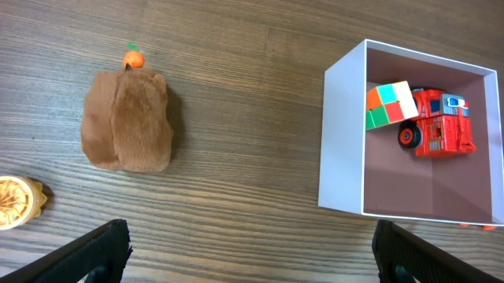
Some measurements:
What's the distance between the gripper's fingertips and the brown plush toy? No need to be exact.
The gap between the jaw tips and the brown plush toy is about 17 cm.
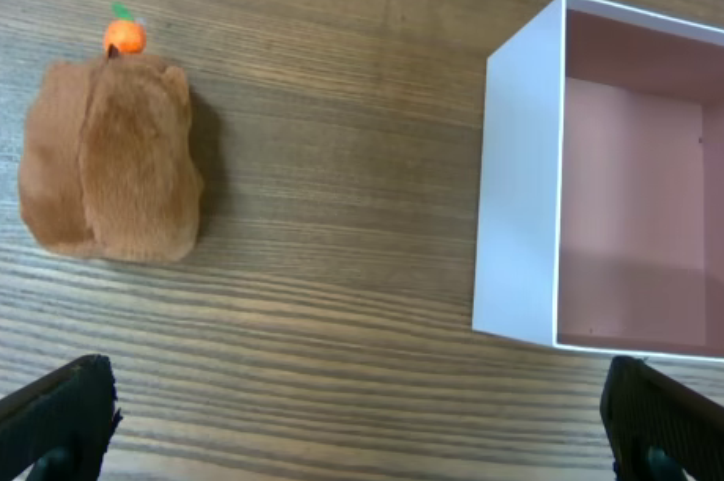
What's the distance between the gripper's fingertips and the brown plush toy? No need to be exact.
The gap between the jaw tips and the brown plush toy is about 17 cm.
